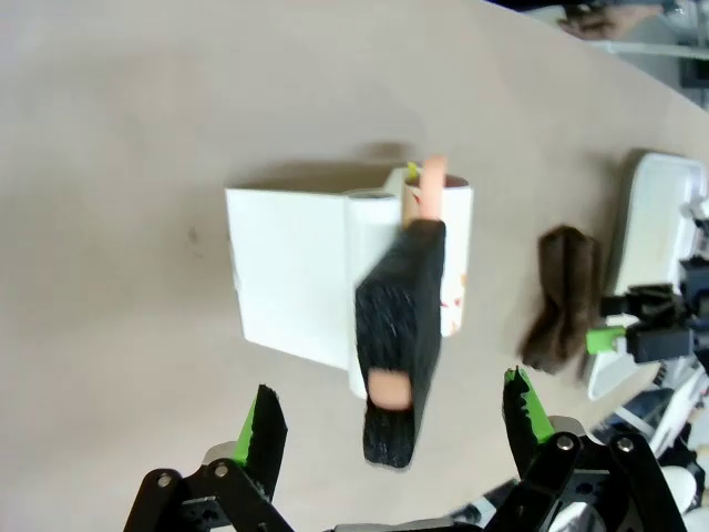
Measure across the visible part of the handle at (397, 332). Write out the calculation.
Physical span ≈ 10.0 cm
Edge pixels: (391, 465), (402, 228)
Span in pixels = √((402 − 391)² + (465 − 228)²) = 237 px
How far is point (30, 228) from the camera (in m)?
0.17
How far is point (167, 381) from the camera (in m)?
0.25
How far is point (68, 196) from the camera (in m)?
0.18
